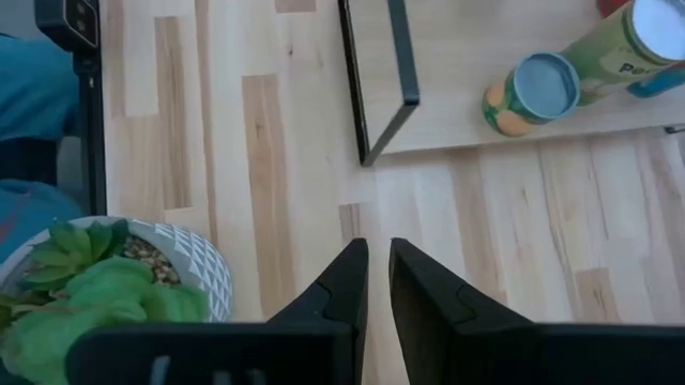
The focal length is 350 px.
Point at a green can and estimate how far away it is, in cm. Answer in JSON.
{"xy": [533, 97], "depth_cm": 30.5}
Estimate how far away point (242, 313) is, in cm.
34.7
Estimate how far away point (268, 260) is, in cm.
35.7
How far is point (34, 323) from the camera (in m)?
0.186
